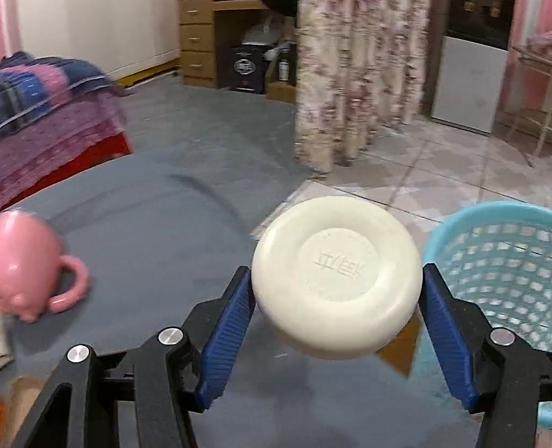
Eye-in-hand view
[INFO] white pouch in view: no
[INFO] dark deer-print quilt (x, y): dark deer-print quilt not visible
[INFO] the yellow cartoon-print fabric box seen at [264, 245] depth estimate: not found
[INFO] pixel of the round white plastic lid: [336, 275]
